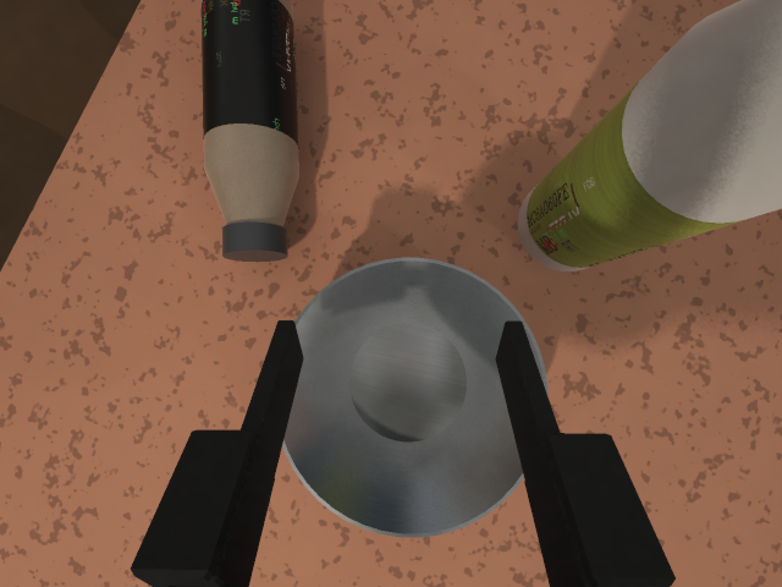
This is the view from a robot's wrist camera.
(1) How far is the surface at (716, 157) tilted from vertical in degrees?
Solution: 22°
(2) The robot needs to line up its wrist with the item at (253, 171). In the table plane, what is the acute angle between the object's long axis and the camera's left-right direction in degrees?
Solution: 87°
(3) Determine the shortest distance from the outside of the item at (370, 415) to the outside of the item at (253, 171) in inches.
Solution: 1.2 inches
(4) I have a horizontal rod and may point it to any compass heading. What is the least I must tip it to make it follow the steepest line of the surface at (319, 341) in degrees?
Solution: 51°
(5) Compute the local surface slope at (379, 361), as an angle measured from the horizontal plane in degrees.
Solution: 0°
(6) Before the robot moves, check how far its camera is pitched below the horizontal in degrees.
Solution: 85°
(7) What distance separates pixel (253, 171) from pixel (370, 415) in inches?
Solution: 5.1 inches
